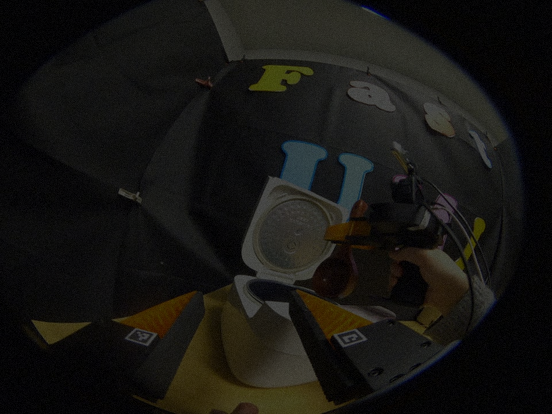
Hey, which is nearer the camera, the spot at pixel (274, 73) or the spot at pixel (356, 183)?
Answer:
the spot at pixel (356, 183)
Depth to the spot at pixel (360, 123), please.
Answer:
61.1 cm
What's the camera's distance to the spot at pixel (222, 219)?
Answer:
64.8 cm
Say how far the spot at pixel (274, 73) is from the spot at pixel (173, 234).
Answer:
103.1 cm
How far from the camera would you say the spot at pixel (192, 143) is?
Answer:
66.9 cm
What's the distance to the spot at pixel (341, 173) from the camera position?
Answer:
58.6 cm
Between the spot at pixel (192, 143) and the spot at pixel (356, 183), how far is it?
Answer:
65.6 cm
